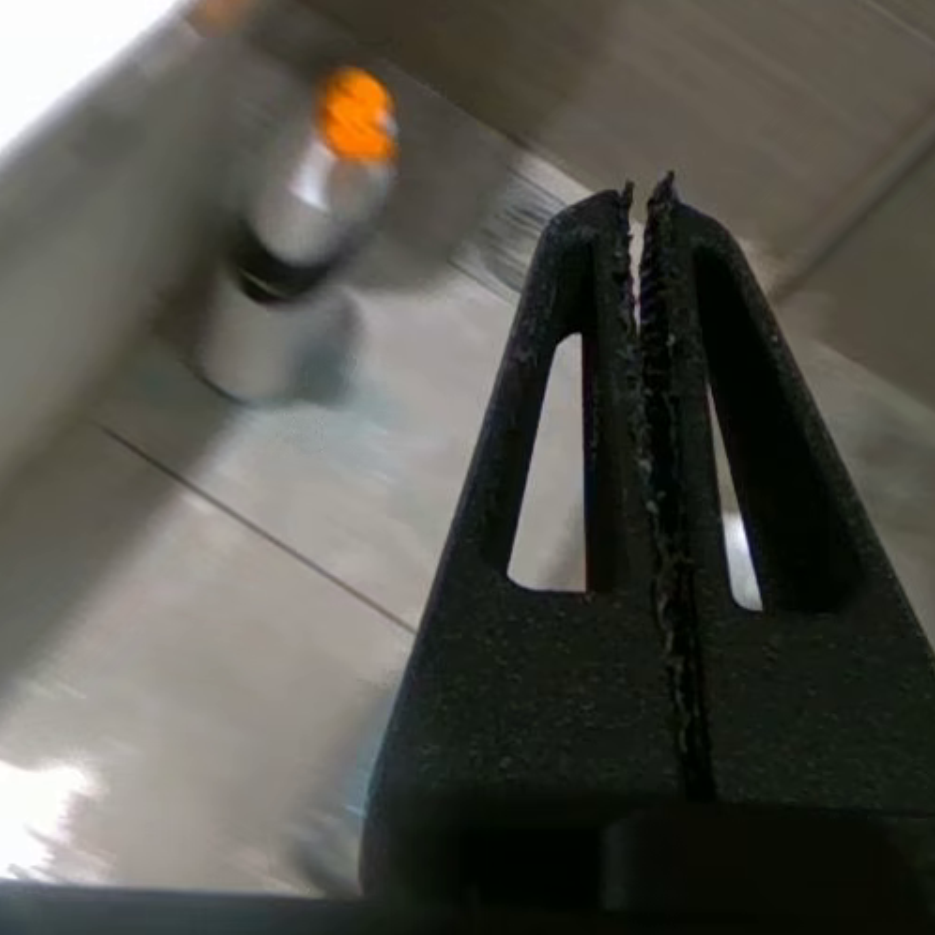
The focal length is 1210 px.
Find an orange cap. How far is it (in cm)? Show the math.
Position in the image: (361, 126)
Opposite edges: (358, 68), (358, 160)
Apparent size = 160 - 68 = 92 px
True size ≈ 4.4 cm
Distance = focal length × true size / apparent size = 1210 × 4.4 / 92 = 57.9 cm
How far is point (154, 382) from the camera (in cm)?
74.0
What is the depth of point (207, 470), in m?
0.727
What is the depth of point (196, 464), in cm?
72.5
